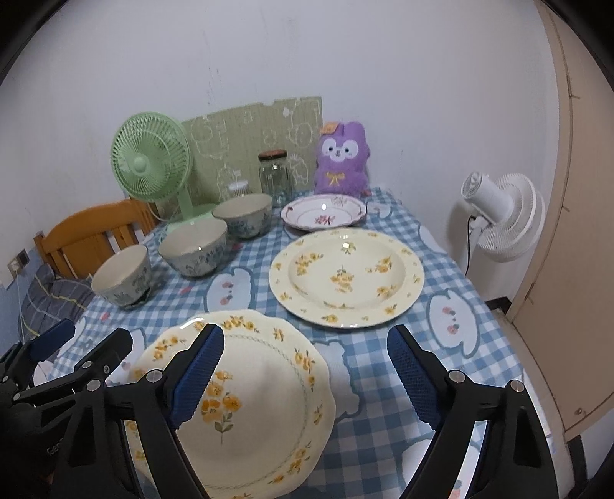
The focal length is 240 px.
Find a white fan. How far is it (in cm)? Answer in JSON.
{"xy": [499, 238], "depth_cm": 49.5}
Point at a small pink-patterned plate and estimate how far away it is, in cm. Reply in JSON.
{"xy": [310, 213], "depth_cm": 51.8}
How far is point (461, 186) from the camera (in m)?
0.646
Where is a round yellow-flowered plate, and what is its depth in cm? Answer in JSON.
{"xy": [344, 278], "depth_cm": 32.9}
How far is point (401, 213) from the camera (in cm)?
47.4
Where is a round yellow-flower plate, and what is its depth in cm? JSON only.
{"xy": [256, 433], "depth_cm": 16.5}
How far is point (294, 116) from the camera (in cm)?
53.8
